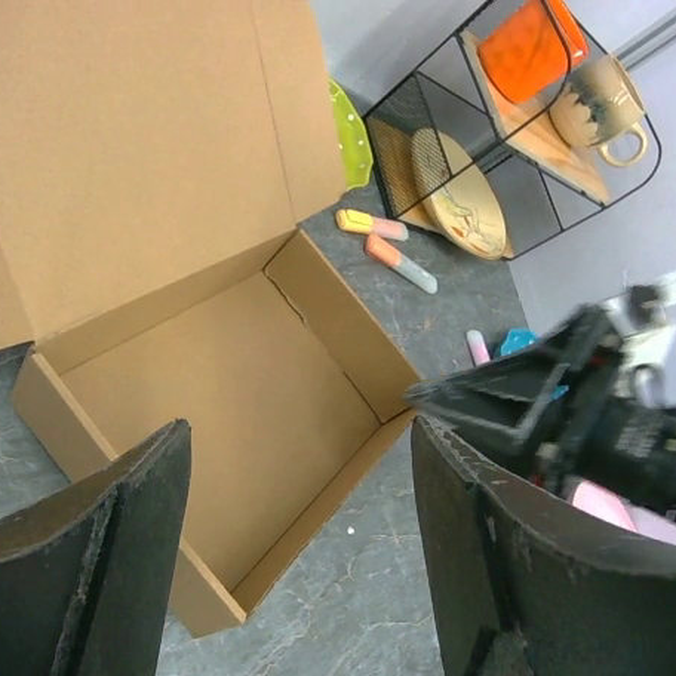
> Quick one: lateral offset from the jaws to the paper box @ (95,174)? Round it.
4in to the left or so.
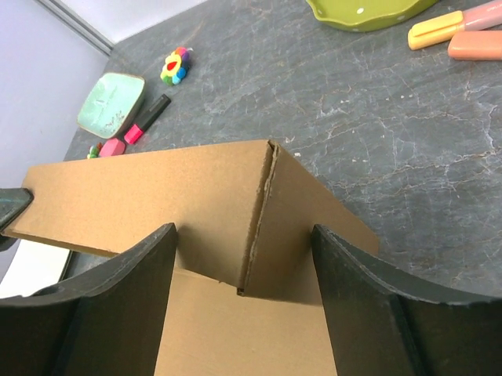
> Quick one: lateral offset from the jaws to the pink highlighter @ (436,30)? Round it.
7in to the right or so.
